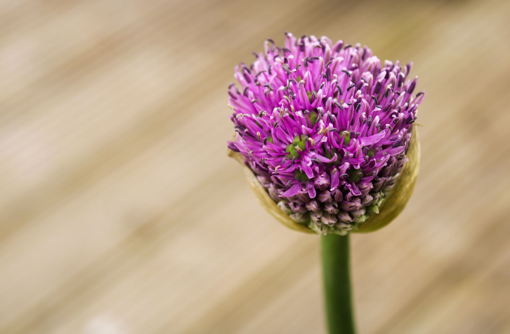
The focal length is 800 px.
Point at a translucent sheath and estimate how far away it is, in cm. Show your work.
Pixel: (374, 219)
Endpoints: (259, 201), (414, 185)
Span in the image = sqrt((414 - 259)**2 + (201 - 185)**2) = 156 px
True span ~ 3.9 cm
Depth = focal length * true span / span in the image = 800 * 3.9 / 156 = 20.0 cm
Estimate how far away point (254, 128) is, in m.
0.19
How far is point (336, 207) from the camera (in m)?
0.19
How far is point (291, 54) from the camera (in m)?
0.20
